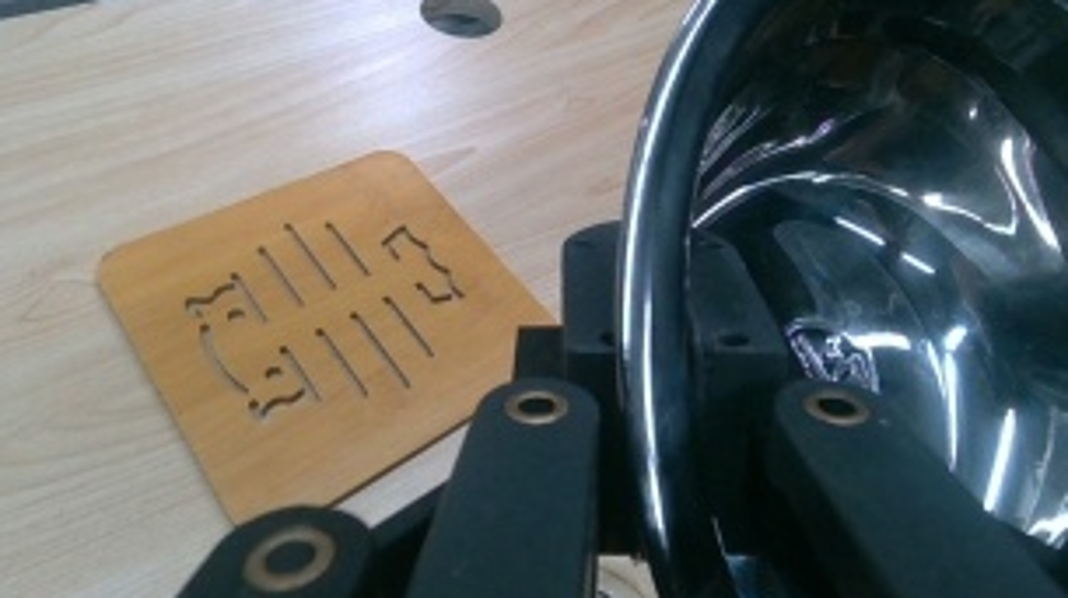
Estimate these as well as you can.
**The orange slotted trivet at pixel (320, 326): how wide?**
138 millimeters

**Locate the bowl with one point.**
(957, 260)

